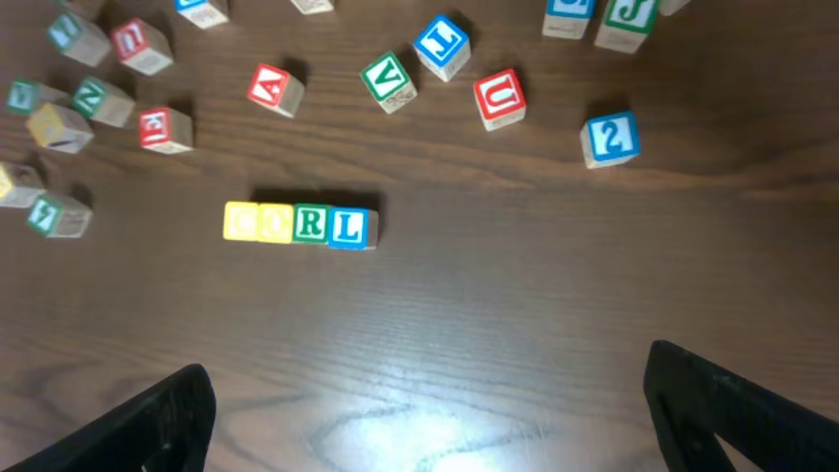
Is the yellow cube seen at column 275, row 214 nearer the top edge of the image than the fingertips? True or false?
True
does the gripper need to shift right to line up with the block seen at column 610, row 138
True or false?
True
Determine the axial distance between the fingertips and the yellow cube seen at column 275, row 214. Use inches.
9.3
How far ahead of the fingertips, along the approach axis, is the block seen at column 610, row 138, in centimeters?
21.4
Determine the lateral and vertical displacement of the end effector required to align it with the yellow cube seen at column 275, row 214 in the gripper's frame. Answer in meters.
left by 0.110 / down by 0.053
